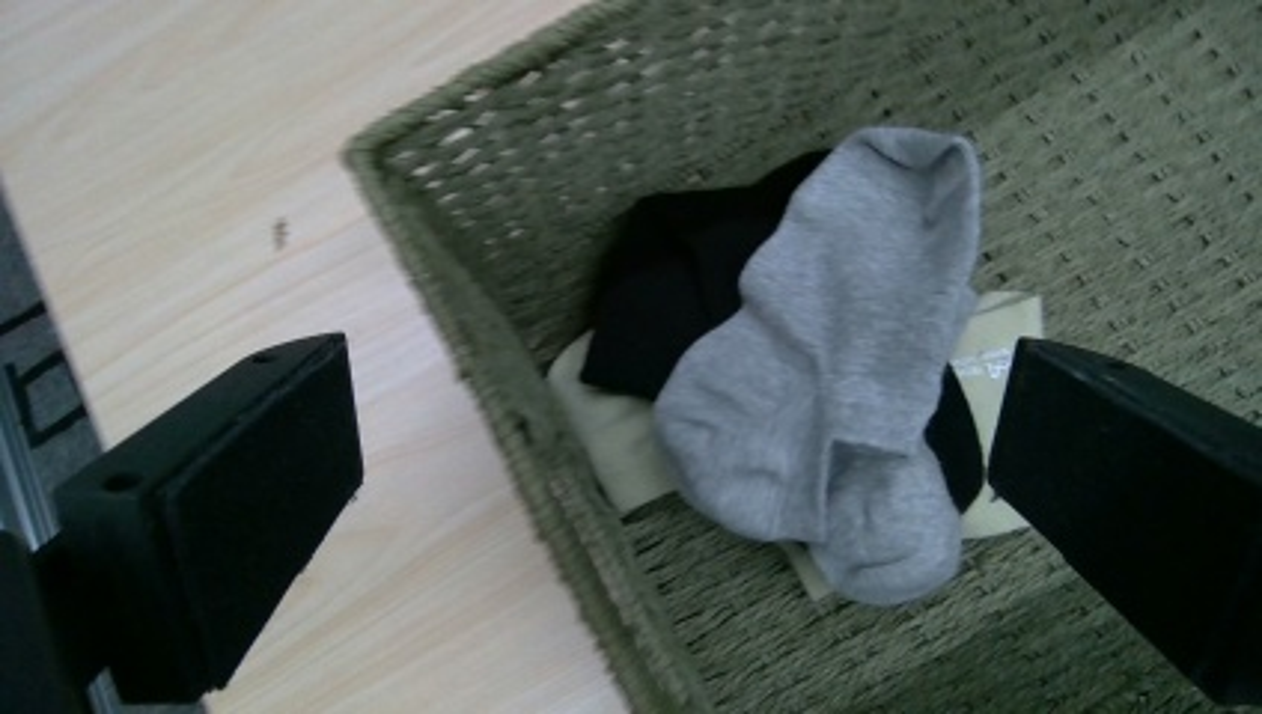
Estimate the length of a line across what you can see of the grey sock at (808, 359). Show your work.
True size ≈ 7.9 cm
Endpoints: (689, 352), (939, 368)
Size in the image = √((939 - 689)² + (368 - 352)²) = 251 px
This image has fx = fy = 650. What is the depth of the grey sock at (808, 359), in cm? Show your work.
Depth = focal length × true size / size in the image = 650 × 7.9 / 251 = 20.5 cm
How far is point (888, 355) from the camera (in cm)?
20.5
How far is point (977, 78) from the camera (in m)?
0.27
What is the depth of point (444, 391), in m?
0.27
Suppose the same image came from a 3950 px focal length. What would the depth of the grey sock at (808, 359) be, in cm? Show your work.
Depth = focal length × true size / size in the image = 3950 × 7.9 / 251 = 124.3 cm
